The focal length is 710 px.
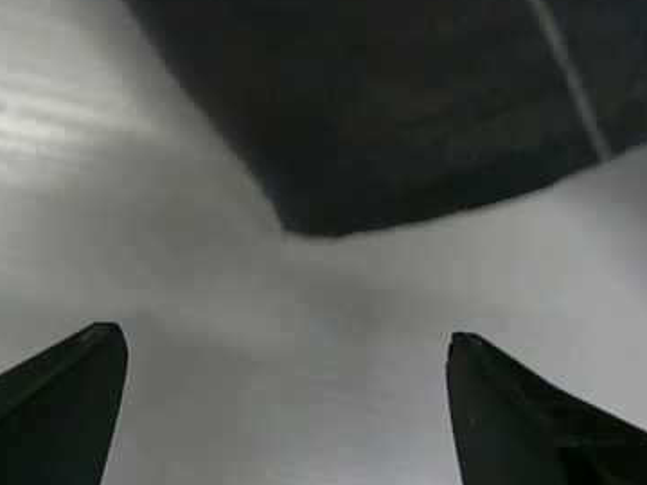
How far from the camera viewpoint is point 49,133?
167 millimetres

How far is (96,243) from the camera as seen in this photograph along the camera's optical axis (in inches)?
6.78

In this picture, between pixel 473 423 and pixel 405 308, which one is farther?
pixel 405 308

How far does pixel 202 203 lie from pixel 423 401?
8.5 centimetres

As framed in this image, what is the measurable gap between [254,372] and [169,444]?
0.094ft

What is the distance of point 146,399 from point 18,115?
0.08 m

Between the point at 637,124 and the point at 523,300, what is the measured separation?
0.07 m

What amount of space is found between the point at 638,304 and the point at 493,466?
0.13 m

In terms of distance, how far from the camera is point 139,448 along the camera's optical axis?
179 mm

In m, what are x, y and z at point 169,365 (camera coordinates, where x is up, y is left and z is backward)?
(-0.032, 0.040, -0.180)

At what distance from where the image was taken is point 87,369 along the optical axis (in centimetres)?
12.8

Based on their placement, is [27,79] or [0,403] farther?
[27,79]

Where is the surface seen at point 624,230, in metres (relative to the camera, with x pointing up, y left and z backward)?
(0.004, -0.093, -0.219)

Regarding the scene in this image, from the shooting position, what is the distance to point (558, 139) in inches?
6.30

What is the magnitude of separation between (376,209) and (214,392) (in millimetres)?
64

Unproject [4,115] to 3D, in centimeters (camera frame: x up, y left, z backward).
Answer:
(3.0, 7.5, -16.4)

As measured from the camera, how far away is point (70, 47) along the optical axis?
167 mm

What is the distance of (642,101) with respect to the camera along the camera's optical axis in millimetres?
153

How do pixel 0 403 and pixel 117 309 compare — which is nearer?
pixel 0 403

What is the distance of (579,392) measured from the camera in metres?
0.22

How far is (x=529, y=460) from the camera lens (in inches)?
3.75
